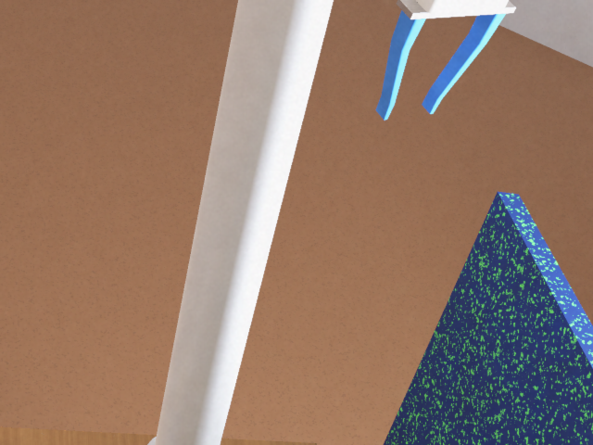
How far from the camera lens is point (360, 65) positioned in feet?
10.53

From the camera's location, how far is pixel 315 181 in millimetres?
2658

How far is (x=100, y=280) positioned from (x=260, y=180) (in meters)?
1.59

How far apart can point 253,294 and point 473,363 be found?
1.090 ft

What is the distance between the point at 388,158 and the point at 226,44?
586mm

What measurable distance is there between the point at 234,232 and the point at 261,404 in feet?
4.62

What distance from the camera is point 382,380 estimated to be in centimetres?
215.8

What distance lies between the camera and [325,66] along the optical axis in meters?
3.15

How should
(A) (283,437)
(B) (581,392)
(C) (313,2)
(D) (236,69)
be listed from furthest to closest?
(A) (283,437), (B) (581,392), (D) (236,69), (C) (313,2)

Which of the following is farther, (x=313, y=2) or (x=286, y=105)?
(x=286, y=105)

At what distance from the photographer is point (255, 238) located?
0.65 m

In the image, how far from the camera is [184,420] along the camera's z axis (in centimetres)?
77.1

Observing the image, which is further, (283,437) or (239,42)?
(283,437)

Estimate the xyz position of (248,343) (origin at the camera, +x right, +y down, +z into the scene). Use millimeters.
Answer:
(-89, 225, 2140)

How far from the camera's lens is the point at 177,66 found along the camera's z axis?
2.92 m

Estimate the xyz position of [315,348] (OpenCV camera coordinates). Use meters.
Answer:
(0.036, 0.238, 2.181)

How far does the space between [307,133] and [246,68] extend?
7.399ft

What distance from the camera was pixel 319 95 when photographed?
299.9 cm

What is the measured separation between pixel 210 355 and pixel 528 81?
2.86 meters

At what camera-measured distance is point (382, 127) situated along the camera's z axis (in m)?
2.95

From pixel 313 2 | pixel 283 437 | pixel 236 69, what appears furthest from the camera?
pixel 283 437

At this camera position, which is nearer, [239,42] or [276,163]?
[239,42]

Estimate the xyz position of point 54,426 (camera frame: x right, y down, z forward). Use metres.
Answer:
(-0.389, 0.328, 1.849)
